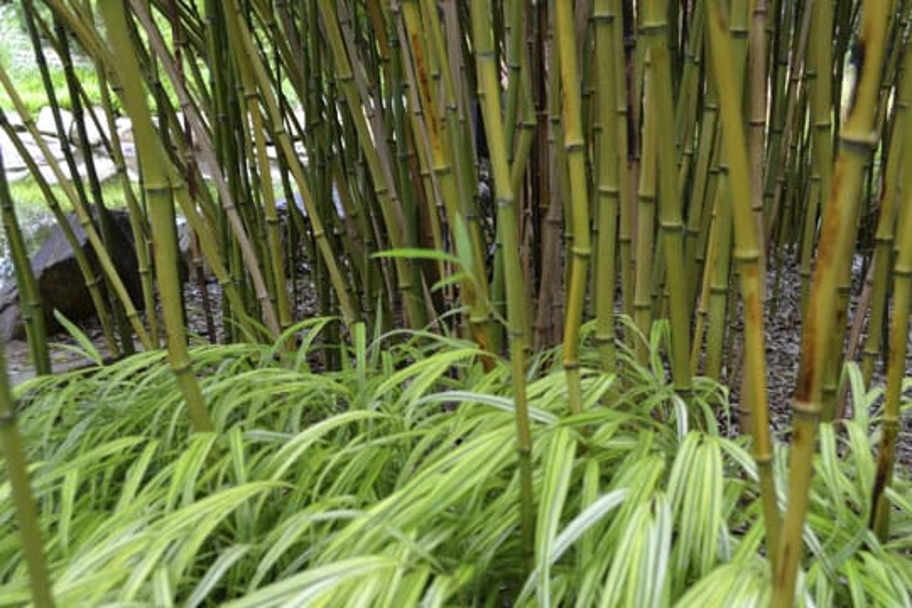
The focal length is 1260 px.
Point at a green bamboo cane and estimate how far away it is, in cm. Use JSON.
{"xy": [901, 291], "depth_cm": 185.9}
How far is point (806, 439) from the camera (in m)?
1.498
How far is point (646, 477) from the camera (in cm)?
192.4
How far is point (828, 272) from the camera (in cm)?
143.6
